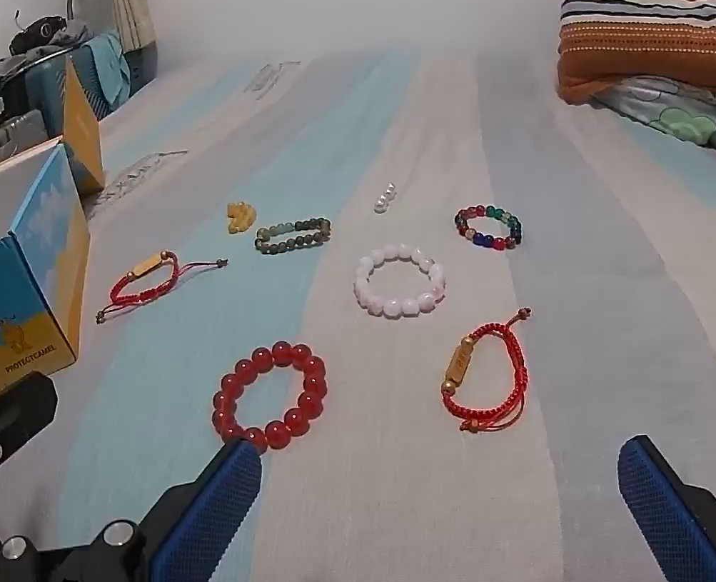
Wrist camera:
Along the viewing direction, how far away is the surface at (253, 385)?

Roughly 26.1 centimetres from the viewpoint.

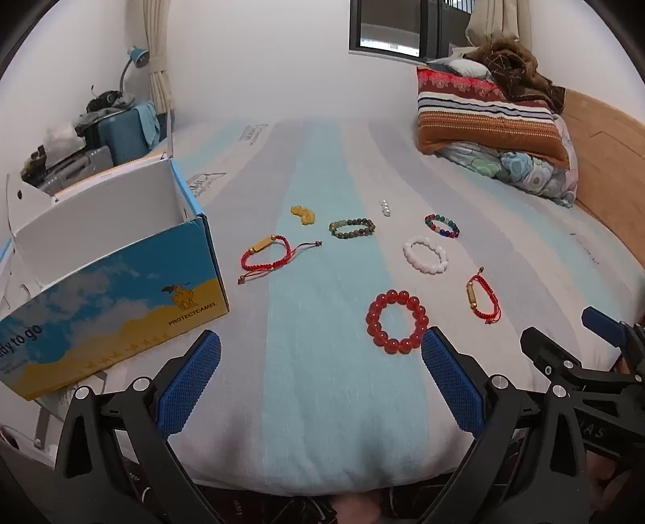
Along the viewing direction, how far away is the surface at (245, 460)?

Roughly 14.0 centimetres from the viewpoint.

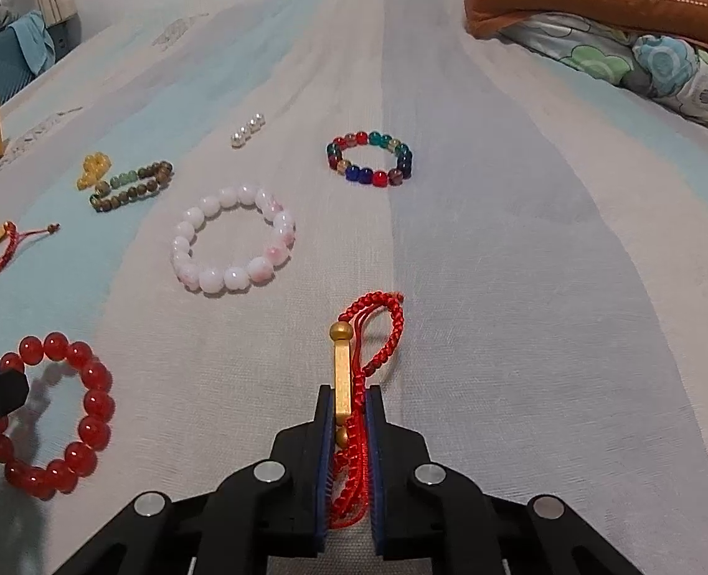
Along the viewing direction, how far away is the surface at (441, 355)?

Roughly 15.2 centimetres from the viewpoint.

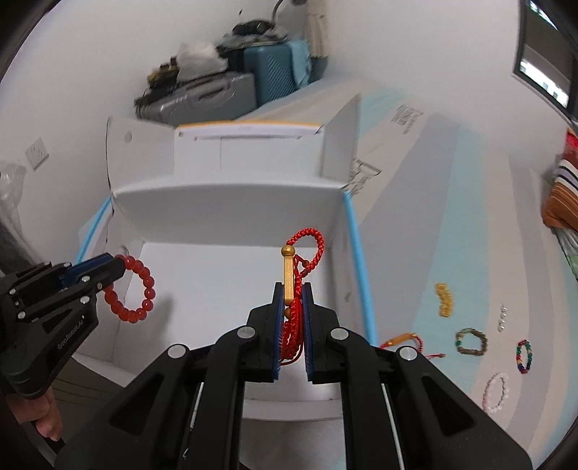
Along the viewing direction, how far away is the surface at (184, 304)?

Roughly 27.6 centimetres from the viewpoint.

